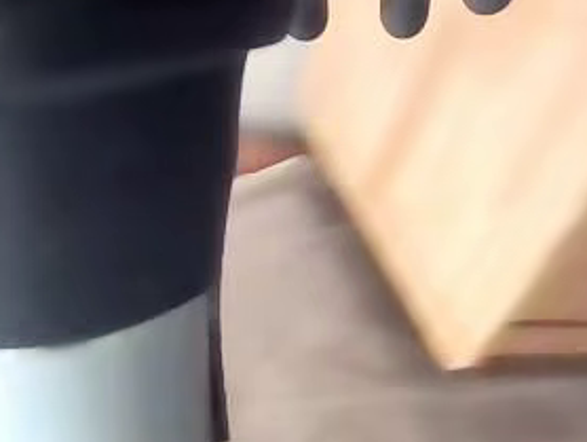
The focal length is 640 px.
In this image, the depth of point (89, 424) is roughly 70 mm.
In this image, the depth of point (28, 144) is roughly 54 mm.
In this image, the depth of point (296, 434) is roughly 482 mm.
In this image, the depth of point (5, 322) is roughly 64 mm.
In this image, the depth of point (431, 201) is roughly 482 mm.
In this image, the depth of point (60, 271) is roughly 62 mm.
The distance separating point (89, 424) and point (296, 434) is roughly 434 mm.
